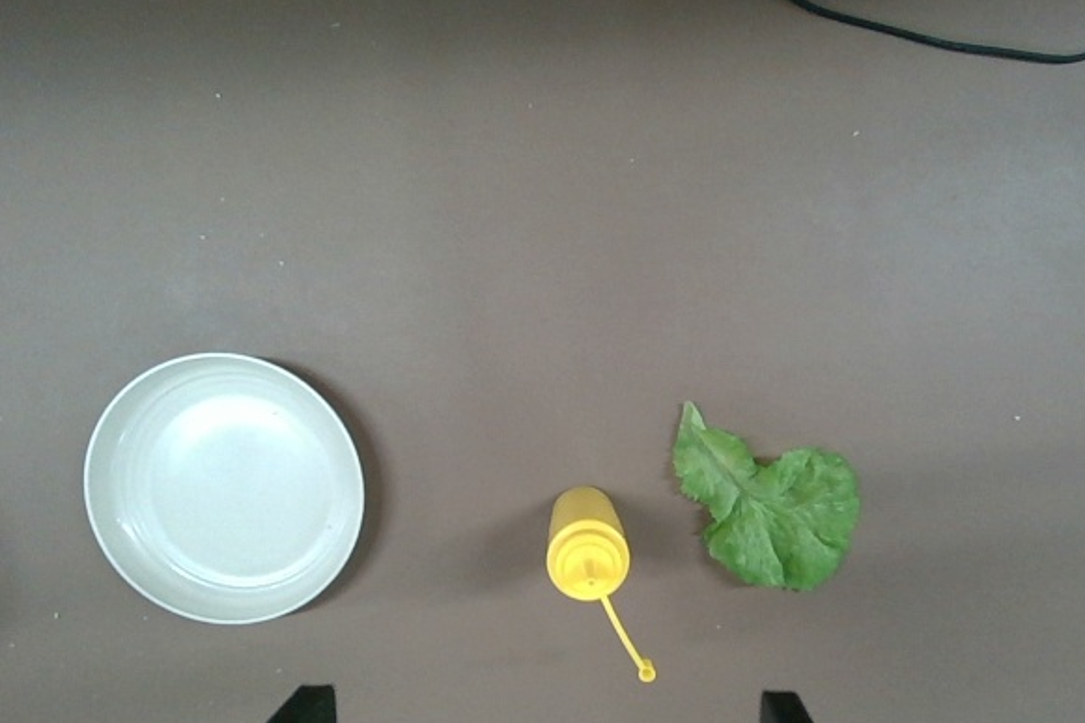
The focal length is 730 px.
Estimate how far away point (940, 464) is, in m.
0.560
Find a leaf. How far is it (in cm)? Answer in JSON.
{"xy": [787, 514], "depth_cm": 54.7}
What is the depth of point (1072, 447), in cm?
56.3
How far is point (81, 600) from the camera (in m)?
0.548
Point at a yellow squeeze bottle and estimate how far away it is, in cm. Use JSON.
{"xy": [587, 542], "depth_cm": 40.5}
